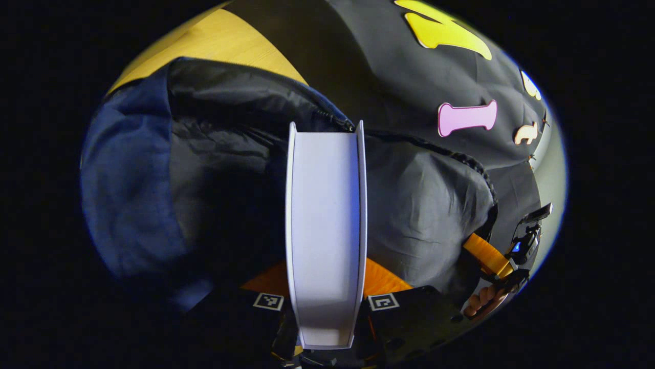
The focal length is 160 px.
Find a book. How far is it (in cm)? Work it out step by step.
Location: (326, 230)
Edge pixels: (285, 235), (367, 235)
Span in the image = 367 − 285 = 82 px
Real span ≈ 4.0 cm
Distance from the camera = focal length × real span / span in the image = 160 × 4.0 / 82 = 7.8 cm
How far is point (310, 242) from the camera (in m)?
0.075
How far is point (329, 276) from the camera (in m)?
0.071
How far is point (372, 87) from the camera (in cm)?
34.0
